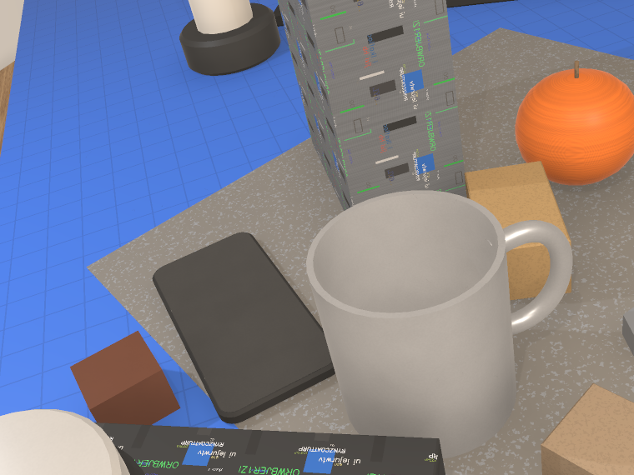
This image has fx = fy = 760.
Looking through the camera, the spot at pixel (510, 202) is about 41.8 centimeters away.
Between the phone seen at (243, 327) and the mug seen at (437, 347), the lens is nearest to the mug.
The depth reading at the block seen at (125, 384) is 37.8 centimeters.
